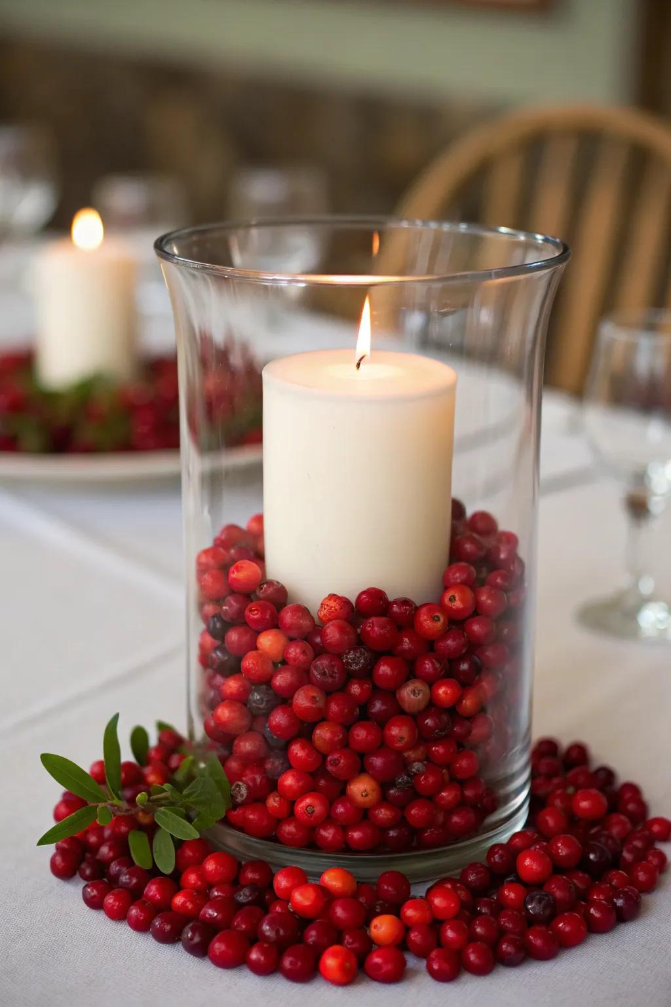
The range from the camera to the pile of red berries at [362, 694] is 65.2 centimetres.
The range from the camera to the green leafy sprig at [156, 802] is 68.6 centimetres.
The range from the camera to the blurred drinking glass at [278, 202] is 181.3 centimetres.
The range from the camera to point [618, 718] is 82.5 centimetres.
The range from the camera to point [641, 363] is 93.5 centimetres.
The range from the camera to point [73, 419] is 111.4 centimetres.
